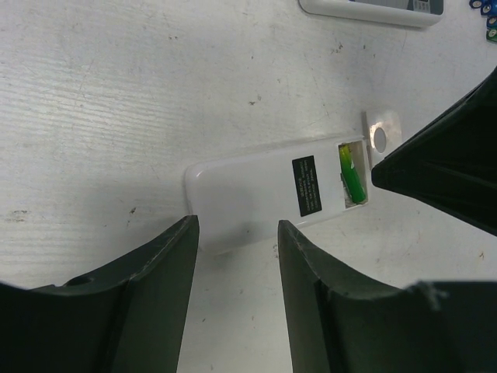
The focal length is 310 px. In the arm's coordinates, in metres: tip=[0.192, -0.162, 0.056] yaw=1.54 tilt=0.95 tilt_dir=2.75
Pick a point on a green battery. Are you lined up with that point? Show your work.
Green battery: at (349, 172)
Spot straight below the gripper: (219, 219)
Offset right in the image: about 0.097 m
Offset up in the image: about 0.028 m
Image right, in the arm's axes = (cos(yaw), sin(yaw)) = (cos(1.54), sin(1.54)) = (0.031, 1.000)
Image up, in the arm's axes = (-sin(yaw), cos(yaw)) = (-1.000, 0.031)
Move = offset right * image right + offset up * image up = 0.097 * (0.031, 1.000) + 0.028 * (-1.000, 0.031) = (-0.025, 0.098) m
New position = tip + move = (0.192, -0.162) + (-0.025, 0.098) = (0.167, -0.064) m
Length of the move = sqrt((-0.025)^2 + 0.098^2) = 0.101 m
Lined up (within 0.02 m)? 0.101 >= 0.02, so no
